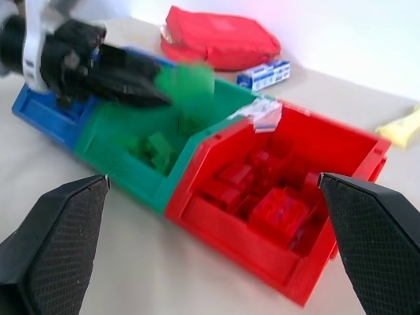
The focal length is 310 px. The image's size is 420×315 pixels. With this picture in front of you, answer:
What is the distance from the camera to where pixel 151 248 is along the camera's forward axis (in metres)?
0.244

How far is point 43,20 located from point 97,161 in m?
0.117

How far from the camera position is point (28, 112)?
1.056 ft

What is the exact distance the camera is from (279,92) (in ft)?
1.898

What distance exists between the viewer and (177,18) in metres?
0.654

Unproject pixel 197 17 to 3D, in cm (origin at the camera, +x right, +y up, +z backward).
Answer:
(-2.7, 30.2, -68.1)

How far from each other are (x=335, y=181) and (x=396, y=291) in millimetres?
35

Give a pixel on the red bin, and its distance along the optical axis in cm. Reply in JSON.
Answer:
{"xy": [283, 209], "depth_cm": 22.4}

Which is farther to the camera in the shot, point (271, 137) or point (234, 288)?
point (271, 137)

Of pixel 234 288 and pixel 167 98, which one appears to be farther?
pixel 167 98

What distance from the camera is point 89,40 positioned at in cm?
25.1

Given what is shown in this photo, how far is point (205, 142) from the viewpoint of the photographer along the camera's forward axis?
0.244 meters

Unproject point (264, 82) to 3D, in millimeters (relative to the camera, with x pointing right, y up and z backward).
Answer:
(100, 135, -572)

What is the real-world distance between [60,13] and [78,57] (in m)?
0.034

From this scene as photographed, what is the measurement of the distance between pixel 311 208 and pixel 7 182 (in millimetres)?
280

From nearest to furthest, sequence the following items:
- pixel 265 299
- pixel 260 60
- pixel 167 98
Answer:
pixel 265 299, pixel 167 98, pixel 260 60

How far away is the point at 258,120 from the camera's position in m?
0.295

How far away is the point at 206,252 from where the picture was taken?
0.246 meters
